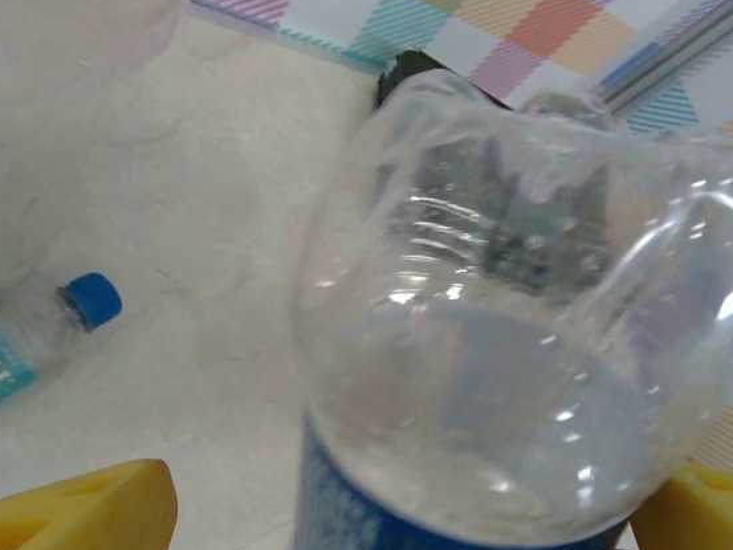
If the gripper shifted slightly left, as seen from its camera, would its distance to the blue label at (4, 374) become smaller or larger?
Smaller
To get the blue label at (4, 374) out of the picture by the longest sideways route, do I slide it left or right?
Right
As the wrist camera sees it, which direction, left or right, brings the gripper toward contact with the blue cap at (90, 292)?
Left
